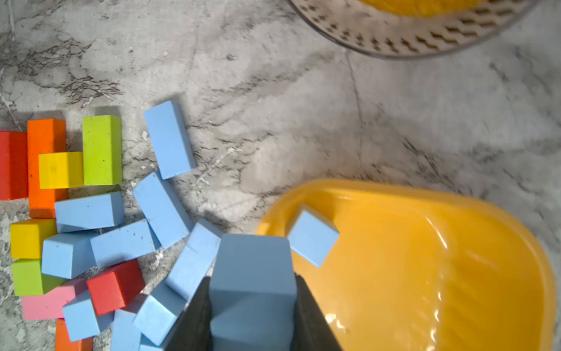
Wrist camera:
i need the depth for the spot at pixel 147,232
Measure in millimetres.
205 millimeters.

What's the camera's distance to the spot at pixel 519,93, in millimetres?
204 millimeters.

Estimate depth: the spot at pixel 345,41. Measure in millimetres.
165 millimeters.

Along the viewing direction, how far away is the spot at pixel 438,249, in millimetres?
210 millimeters.

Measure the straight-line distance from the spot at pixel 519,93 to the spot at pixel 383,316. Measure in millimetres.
197 millimeters.

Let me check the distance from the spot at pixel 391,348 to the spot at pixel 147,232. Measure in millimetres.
227 millimeters.

